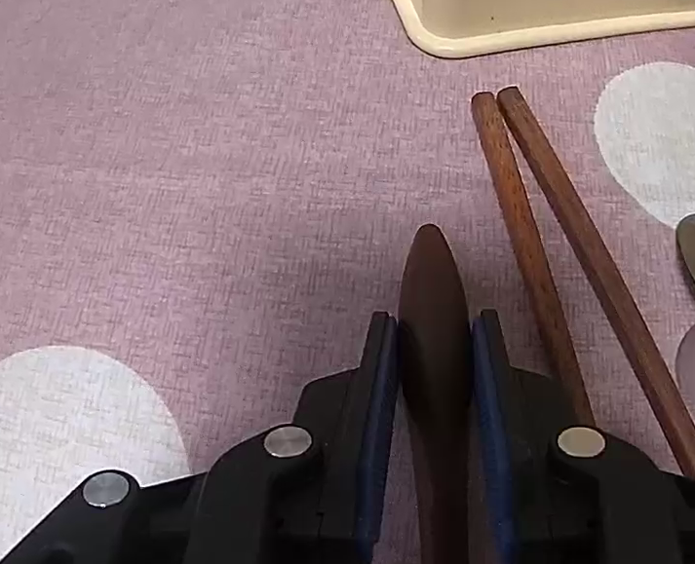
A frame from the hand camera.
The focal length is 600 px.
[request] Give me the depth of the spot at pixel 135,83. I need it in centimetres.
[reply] approximately 17.1 centimetres
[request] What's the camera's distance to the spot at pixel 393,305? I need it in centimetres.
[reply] approximately 13.8 centimetres
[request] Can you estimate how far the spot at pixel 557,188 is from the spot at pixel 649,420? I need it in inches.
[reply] approximately 2.5 inches
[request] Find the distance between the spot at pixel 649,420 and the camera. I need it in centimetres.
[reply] approximately 12.2 centimetres
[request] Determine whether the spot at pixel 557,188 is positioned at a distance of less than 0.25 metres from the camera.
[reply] yes
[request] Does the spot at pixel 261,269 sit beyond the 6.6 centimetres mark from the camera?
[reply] yes
